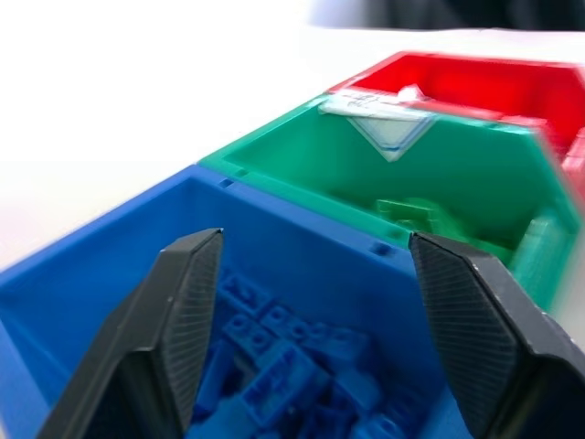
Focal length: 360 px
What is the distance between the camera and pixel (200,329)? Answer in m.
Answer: roughly 0.077 m
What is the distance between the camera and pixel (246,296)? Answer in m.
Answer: roughly 0.205 m
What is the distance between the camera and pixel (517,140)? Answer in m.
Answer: roughly 0.193 m
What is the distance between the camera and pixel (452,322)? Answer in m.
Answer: roughly 0.076 m
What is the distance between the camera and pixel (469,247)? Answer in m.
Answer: roughly 0.081 m
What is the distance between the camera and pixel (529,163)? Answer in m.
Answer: roughly 0.194 m
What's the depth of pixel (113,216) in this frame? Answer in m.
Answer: roughly 0.173 m
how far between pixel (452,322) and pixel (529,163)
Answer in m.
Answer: roughly 0.160 m
